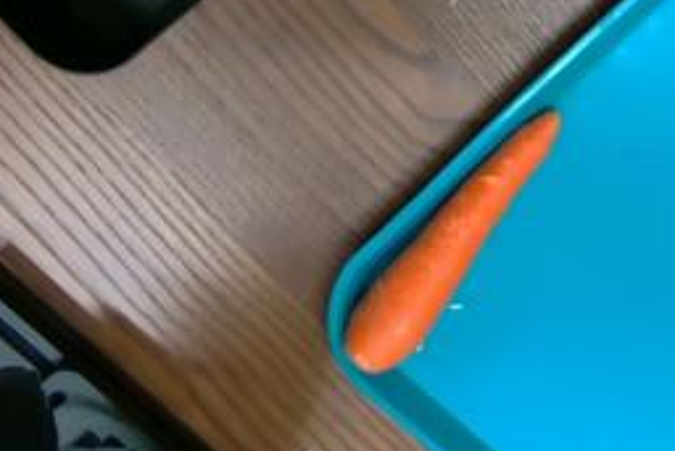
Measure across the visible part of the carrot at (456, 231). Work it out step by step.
Physical size ≈ 13.4 cm
Endpoints: (358, 367), (544, 111)
Size in pixels = sqrt((544 - 358)^2 + (367 - 111)^2) = 316 px
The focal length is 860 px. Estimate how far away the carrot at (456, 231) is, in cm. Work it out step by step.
Depth = focal length * physical size / size in pixels = 860 * 13.4 / 316 = 36.5 cm
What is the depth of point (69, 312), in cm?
37.8
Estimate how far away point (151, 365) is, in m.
0.387
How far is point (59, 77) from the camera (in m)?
0.349
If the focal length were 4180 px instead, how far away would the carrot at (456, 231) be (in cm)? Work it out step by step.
Depth = focal length * physical size / size in pixels = 4180 * 13.4 / 316 = 177.3 cm
